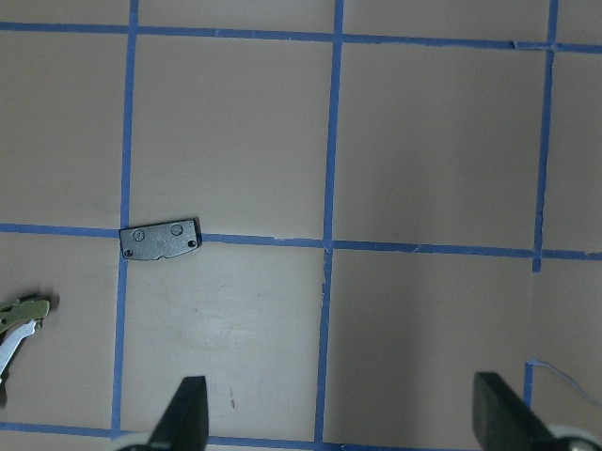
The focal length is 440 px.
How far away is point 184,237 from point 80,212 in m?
0.130

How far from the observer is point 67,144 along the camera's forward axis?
513 mm

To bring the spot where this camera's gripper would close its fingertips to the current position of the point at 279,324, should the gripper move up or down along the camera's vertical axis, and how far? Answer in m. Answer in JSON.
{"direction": "down", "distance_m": 0.057}

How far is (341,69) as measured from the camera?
19.89 inches

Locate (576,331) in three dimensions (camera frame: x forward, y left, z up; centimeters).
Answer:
(50.6, -31.7, -12.1)

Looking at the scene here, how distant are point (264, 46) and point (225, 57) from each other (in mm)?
48

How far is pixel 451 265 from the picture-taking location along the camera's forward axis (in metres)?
0.507

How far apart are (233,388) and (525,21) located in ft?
1.789

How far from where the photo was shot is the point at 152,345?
51.6cm

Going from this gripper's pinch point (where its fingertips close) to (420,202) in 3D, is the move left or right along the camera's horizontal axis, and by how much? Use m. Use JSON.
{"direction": "right", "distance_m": 0.124}

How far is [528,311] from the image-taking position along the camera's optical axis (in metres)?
0.507

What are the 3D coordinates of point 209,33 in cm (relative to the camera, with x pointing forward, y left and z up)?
(50.7, 11.0, 22.6)

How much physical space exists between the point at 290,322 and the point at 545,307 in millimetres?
297

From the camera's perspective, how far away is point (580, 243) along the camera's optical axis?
50.4cm

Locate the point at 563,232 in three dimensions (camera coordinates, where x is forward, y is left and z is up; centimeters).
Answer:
(50.4, -30.1, -0.6)

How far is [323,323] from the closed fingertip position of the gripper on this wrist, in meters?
0.356

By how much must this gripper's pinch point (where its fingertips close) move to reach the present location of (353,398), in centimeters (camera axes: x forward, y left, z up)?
(35.2, -4.6, -14.4)

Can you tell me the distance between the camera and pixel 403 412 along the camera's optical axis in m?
0.512

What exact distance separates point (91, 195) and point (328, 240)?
0.284 m

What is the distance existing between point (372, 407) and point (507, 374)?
0.163 meters

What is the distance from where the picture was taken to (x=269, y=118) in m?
0.508

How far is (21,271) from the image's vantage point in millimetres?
517
